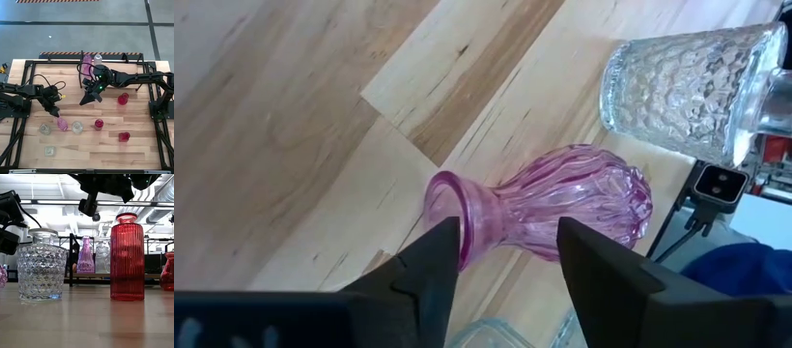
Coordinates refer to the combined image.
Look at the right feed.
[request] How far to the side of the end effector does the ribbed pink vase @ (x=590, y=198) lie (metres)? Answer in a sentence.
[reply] The side-to-side move that centers the gripper on the ribbed pink vase @ (x=590, y=198) is 0.037 m to the right.
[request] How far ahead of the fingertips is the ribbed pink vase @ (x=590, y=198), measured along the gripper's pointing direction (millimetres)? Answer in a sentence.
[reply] Only counting the approach direction, the ribbed pink vase @ (x=590, y=198) is forward of the fingertip plane by 32 mm.
